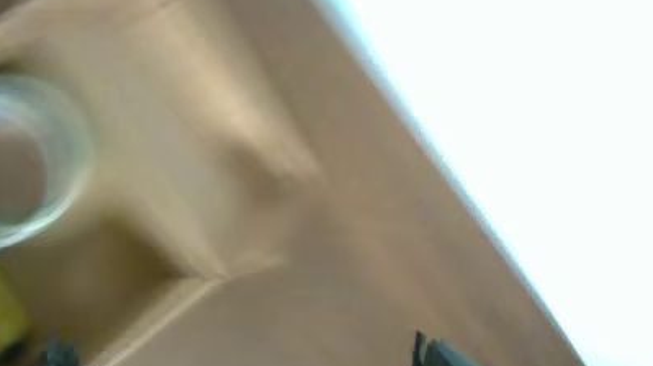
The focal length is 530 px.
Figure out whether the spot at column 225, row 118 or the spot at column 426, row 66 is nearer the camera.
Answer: spot at column 225, row 118
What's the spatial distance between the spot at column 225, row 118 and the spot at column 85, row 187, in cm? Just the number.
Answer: 13.0
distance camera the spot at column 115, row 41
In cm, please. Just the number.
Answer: 40.6
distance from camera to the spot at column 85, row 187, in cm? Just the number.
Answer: 38.1
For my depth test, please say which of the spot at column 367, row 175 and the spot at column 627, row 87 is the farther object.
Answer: spot at column 367, row 175
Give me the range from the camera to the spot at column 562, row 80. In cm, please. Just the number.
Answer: 44.9
